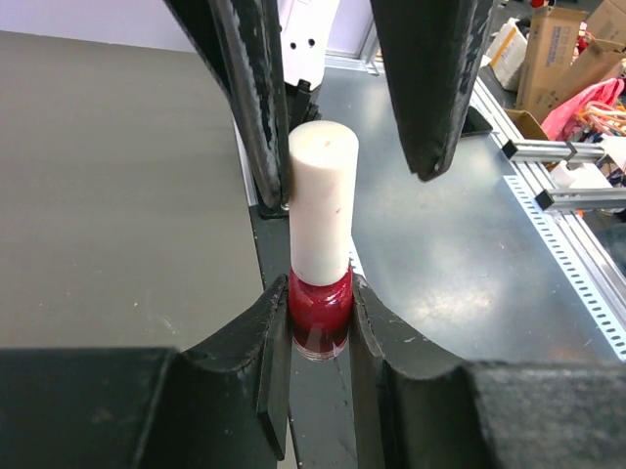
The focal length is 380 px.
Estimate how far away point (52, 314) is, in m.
0.36
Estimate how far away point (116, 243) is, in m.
0.42
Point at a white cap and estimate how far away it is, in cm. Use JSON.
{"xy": [323, 146], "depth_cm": 7.7}
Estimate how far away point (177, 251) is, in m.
0.43
